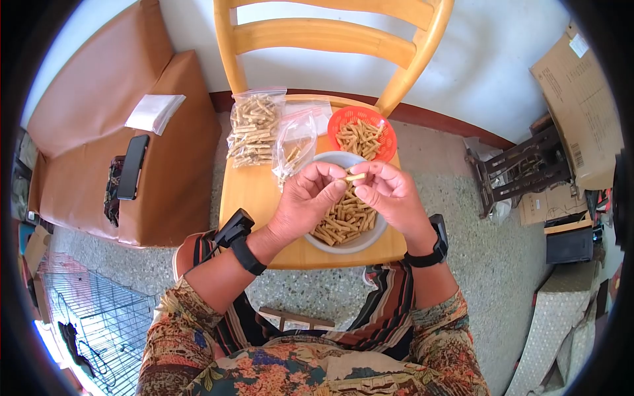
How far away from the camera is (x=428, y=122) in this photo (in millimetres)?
1002

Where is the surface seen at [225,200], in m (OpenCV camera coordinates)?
(-0.205, 0.001, 0.404)

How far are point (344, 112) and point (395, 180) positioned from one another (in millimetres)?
265

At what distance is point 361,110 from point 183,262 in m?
0.507

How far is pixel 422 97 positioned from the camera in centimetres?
81.0

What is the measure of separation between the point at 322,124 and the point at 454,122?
3.264 feet

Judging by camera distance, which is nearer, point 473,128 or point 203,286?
point 203,286

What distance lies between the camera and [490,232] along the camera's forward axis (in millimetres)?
958

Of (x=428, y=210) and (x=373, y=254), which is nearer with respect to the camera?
(x=373, y=254)

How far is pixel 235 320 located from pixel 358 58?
847mm

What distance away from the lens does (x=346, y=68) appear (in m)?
0.629

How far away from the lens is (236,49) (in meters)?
0.280

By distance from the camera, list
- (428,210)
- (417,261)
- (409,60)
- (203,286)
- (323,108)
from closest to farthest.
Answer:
(203,286) → (417,261) → (409,60) → (323,108) → (428,210)

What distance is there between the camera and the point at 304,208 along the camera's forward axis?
0.876ft

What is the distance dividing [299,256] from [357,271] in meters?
0.511

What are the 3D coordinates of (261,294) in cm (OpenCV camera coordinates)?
(-24.2, 38.7, 74.3)

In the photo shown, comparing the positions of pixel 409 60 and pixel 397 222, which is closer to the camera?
pixel 397 222

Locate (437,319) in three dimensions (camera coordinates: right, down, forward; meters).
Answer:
(0.203, 0.208, 0.264)

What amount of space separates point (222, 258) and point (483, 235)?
53.48 inches

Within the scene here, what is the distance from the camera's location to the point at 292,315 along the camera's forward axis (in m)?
0.698

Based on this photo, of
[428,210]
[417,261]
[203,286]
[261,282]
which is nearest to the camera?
[203,286]

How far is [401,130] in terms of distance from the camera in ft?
3.258

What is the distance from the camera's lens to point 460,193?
3.232ft
